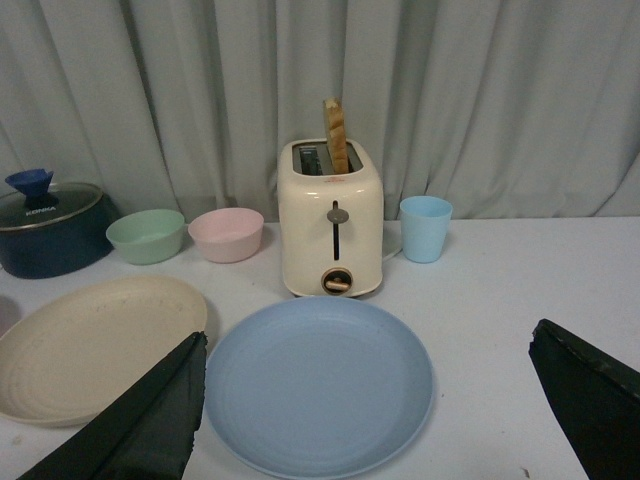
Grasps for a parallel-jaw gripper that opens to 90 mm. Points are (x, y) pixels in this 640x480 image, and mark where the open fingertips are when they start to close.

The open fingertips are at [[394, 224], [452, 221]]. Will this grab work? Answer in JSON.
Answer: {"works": true}

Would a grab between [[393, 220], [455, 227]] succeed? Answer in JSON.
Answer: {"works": true}

